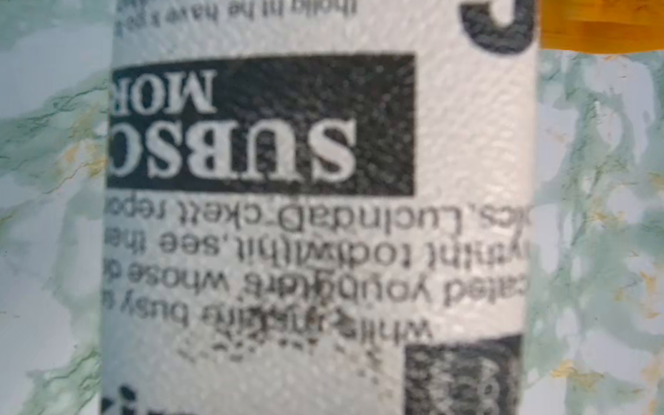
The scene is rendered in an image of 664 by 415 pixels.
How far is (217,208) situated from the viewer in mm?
60

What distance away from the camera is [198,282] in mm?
60

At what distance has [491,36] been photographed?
64 mm

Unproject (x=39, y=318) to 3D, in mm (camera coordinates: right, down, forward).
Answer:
(-140, 49, 216)

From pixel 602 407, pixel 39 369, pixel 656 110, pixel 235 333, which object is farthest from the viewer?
pixel 656 110

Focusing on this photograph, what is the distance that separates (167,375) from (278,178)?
2.8 cm

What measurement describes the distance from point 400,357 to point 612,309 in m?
0.35

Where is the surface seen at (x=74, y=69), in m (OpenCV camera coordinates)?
(-0.141, -0.071, 0.249)

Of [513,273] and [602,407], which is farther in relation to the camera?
[602,407]

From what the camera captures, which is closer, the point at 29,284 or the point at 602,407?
the point at 29,284

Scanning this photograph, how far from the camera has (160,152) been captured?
63 millimetres

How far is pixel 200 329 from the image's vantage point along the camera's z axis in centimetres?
6.0

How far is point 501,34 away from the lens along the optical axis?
0.07 m

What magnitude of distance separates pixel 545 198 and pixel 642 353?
118 mm

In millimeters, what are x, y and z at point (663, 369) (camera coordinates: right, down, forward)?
(227, 105, 360)

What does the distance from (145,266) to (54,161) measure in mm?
211

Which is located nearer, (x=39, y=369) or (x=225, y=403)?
(x=225, y=403)

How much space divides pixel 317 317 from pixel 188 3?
0.04m

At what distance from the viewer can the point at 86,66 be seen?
25.3 centimetres

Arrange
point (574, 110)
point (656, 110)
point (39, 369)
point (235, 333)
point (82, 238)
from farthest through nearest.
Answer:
point (656, 110), point (574, 110), point (82, 238), point (39, 369), point (235, 333)

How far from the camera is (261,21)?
0.06 meters

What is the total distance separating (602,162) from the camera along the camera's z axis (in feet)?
1.27
